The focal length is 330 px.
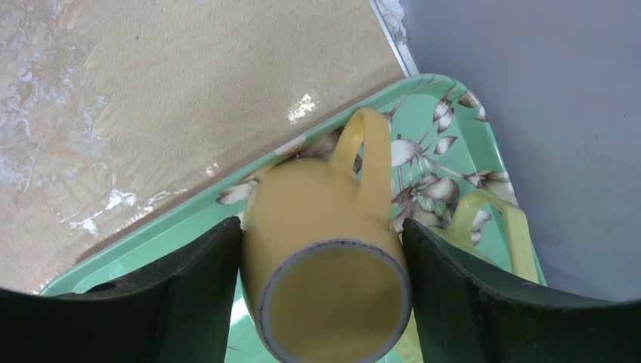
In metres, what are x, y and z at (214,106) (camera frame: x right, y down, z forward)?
(-0.066, -0.047, 0.192)

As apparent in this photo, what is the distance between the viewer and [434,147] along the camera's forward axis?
22.0cm

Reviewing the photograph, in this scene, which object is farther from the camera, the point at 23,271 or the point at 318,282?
the point at 23,271

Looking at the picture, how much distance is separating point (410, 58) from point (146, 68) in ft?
0.526

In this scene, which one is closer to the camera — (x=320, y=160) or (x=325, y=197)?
(x=325, y=197)

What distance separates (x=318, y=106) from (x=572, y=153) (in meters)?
0.144

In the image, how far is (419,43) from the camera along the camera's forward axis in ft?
0.748

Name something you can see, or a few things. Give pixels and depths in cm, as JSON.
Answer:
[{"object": "yellow mug", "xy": [325, 212], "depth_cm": 12.0}, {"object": "worktop", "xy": [189, 91], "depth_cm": 18.8}, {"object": "green floral tray", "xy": [151, 249], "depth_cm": 20.1}]

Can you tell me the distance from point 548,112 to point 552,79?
2.0 cm

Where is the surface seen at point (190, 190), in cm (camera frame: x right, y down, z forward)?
(-8.3, 0.3, 20.1)

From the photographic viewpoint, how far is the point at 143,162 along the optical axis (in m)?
0.192

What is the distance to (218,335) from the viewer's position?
0.107 meters

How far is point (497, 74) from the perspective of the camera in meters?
0.188

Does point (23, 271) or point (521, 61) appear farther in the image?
point (23, 271)

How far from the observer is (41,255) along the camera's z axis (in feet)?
0.636

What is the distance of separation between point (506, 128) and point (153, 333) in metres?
0.215

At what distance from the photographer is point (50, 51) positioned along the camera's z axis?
17.1cm

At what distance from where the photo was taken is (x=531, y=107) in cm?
18.1
